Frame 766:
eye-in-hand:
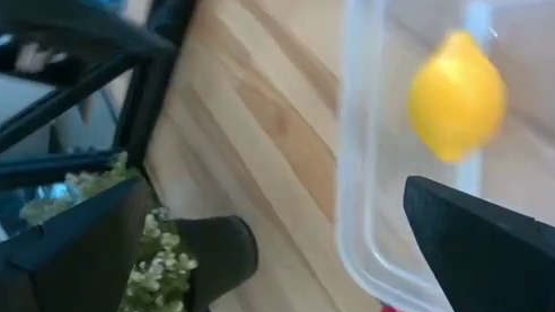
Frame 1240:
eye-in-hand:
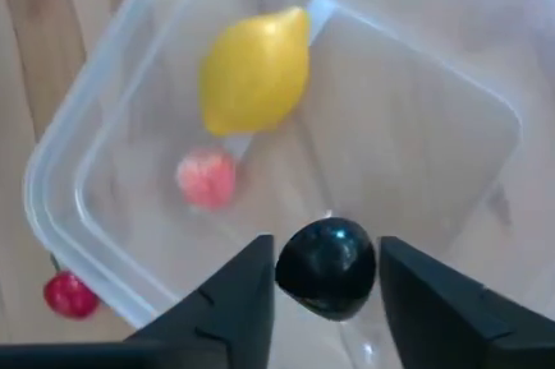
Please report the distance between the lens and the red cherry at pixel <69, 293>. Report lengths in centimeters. 21.3
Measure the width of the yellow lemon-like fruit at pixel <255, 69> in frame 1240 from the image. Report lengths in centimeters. 4.8
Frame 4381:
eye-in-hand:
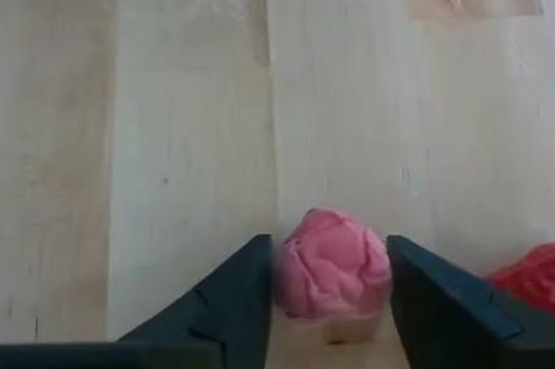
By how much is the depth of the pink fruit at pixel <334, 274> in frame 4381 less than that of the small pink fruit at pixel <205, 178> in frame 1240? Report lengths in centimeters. 11.5
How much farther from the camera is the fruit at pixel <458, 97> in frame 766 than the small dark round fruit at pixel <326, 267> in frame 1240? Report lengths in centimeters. 5.9
